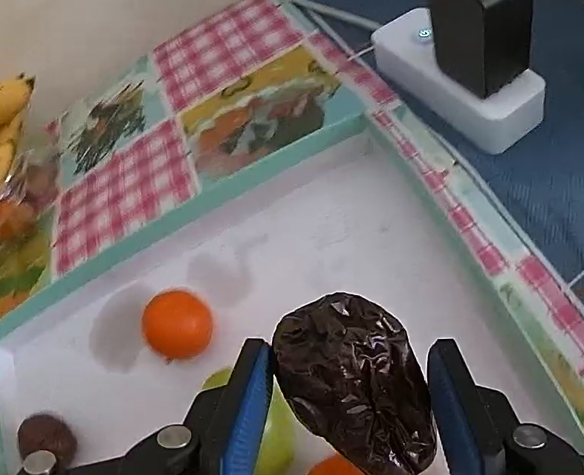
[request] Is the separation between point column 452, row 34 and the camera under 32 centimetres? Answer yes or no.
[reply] Yes
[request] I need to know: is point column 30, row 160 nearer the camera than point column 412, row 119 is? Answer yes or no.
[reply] No
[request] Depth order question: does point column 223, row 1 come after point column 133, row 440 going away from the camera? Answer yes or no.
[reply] Yes
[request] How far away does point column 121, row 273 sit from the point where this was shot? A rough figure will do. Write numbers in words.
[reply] Twenty-six centimetres
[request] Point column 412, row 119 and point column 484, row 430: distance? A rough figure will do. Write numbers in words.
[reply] Twenty-one centimetres
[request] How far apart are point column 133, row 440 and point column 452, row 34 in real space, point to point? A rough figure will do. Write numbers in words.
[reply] Twenty-six centimetres
